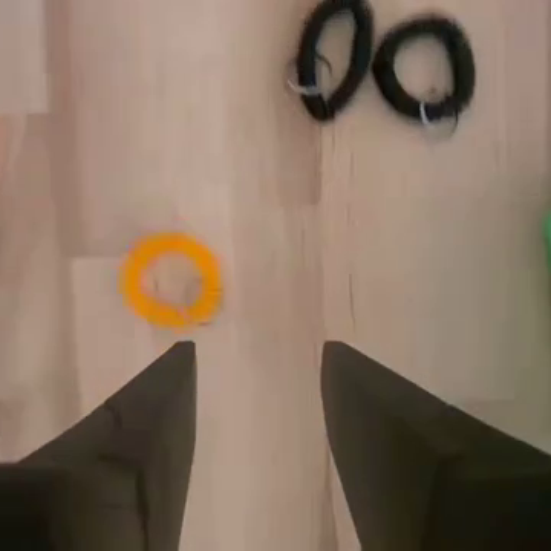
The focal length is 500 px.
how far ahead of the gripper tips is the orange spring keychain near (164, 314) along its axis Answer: around 14.4 cm
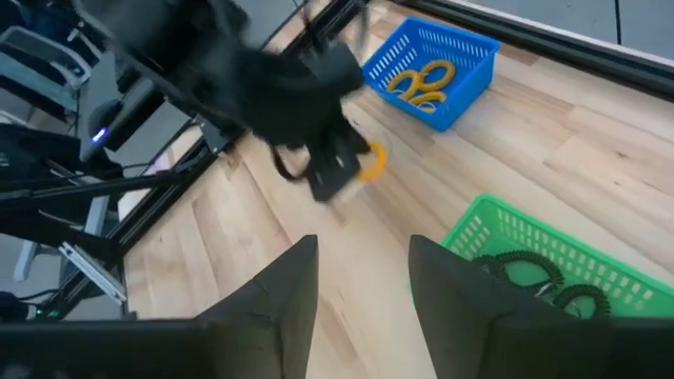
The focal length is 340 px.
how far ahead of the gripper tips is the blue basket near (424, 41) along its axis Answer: around 42.5 cm
